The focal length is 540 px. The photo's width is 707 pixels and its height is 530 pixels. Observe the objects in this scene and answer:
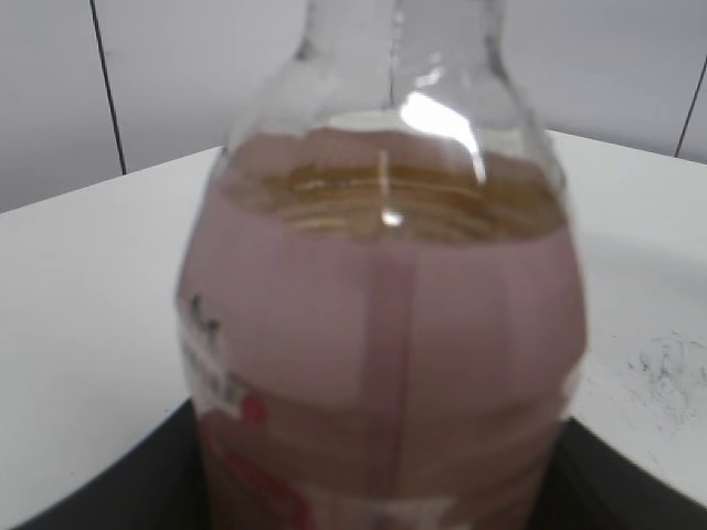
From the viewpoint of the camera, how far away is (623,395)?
0.240 m

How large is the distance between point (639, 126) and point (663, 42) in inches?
3.12

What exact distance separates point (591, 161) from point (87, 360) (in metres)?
0.446

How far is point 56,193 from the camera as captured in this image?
486 mm

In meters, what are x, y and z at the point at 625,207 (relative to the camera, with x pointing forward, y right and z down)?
(0.425, 0.209, -0.033)

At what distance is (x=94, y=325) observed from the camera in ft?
0.891

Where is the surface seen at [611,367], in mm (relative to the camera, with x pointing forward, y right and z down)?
(256, 119, 55)

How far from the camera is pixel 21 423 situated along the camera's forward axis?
0.217 meters

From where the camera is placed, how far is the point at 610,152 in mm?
534

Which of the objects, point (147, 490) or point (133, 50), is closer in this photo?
point (147, 490)

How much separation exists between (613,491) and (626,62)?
0.540 metres

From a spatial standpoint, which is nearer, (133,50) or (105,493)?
(105,493)

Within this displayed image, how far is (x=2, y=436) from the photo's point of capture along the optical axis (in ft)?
0.691

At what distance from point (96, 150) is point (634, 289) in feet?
1.489

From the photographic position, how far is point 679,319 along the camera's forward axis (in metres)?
0.300

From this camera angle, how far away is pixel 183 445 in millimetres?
80

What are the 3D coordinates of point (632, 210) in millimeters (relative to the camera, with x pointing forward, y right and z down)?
(423, 213, -31)

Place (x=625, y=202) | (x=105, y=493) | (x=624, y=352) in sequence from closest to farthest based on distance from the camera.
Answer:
(x=105, y=493), (x=624, y=352), (x=625, y=202)

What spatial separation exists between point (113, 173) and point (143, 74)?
0.319 feet

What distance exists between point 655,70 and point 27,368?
0.543 m

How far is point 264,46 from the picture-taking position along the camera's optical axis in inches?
23.13

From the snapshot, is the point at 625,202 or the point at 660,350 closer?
the point at 660,350

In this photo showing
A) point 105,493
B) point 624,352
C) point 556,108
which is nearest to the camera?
point 105,493
